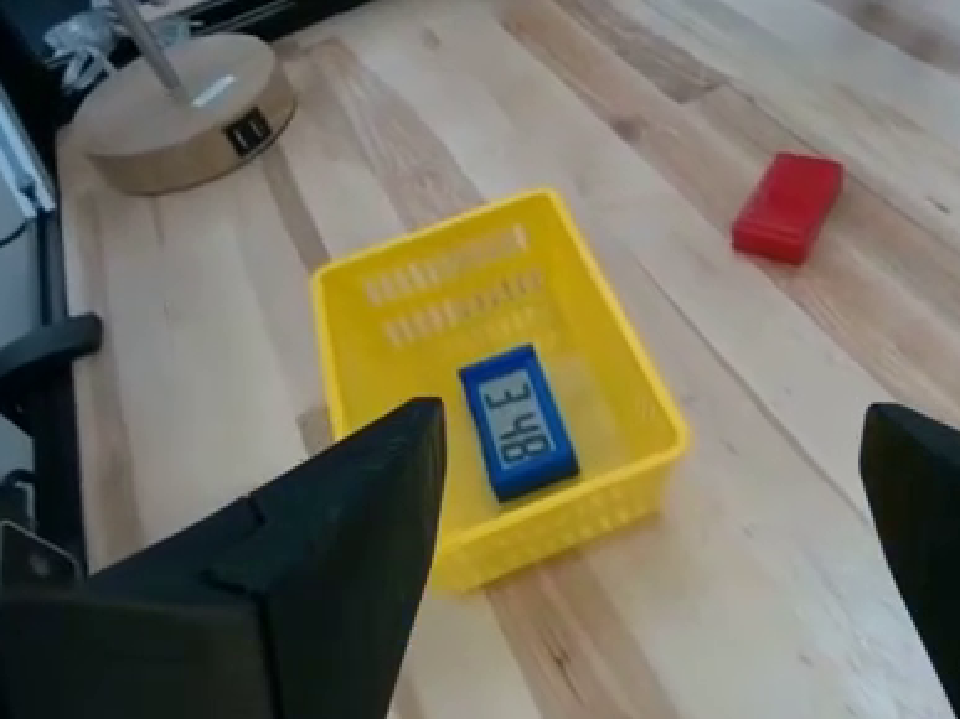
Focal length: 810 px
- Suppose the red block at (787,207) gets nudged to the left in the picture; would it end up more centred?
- Yes.
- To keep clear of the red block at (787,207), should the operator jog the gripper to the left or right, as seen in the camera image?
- Left.
